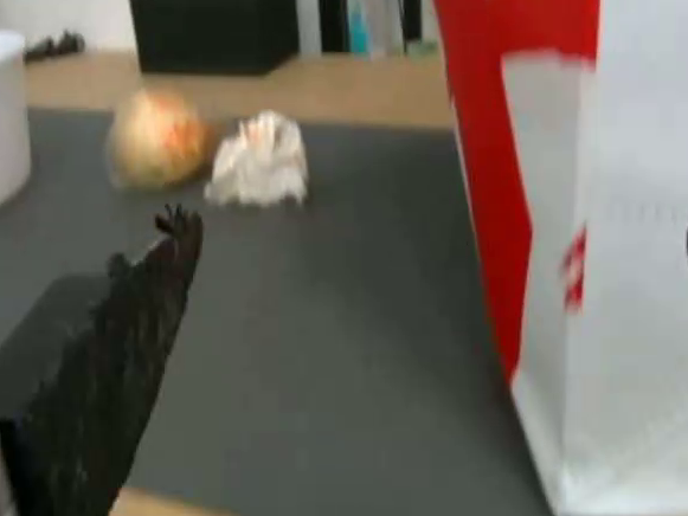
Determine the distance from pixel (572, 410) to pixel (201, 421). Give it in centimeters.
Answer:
18.5 cm
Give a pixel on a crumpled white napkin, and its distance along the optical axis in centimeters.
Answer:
(259, 160), 48.9 cm
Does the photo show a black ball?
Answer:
Nope
